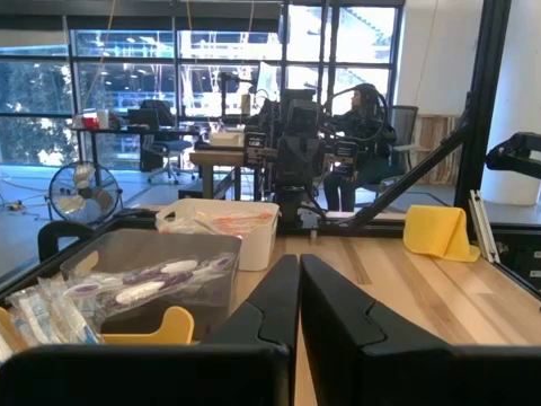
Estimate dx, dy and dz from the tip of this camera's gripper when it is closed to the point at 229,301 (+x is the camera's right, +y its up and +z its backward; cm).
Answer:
(-5.7, -9.4, -31.1)

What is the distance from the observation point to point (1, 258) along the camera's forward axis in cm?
263.1

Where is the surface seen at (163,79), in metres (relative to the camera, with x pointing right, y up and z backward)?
(-1.300, 1.503, -4.445)

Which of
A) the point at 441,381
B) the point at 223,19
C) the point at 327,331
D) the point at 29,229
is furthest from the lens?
the point at 223,19

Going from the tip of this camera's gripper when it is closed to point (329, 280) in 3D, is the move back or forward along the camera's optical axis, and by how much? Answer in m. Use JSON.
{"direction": "back", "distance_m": 0.024}

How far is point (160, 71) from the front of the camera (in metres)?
4.428

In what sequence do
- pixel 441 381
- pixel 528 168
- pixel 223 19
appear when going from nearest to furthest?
pixel 441 381 → pixel 528 168 → pixel 223 19

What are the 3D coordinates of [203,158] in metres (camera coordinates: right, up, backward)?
(-0.381, 0.252, -2.075)

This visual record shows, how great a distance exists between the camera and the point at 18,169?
15.212 feet

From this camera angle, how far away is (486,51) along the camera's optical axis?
678mm

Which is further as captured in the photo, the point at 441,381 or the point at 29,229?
the point at 29,229

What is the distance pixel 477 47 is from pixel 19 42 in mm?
5394

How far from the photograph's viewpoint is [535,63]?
12.134 ft

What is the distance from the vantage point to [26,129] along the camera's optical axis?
4.644 m

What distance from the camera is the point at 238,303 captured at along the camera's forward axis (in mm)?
492

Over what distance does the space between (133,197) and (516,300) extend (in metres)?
3.644

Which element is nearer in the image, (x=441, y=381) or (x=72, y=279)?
(x=441, y=381)

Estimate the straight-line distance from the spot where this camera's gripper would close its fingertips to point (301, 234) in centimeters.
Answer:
65.9

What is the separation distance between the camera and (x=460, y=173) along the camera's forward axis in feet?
2.417

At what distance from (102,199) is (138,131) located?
1.206 metres

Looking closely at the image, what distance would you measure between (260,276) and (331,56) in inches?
172.00

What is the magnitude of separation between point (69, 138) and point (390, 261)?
16.237 ft

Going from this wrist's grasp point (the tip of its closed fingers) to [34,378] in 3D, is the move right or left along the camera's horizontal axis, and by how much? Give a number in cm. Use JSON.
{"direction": "left", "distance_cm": 3.2}

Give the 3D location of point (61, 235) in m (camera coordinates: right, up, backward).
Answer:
(-0.385, -0.059, -0.665)

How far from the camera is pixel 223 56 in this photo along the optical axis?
14.325 feet

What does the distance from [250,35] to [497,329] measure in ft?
14.549

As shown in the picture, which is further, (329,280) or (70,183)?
(70,183)
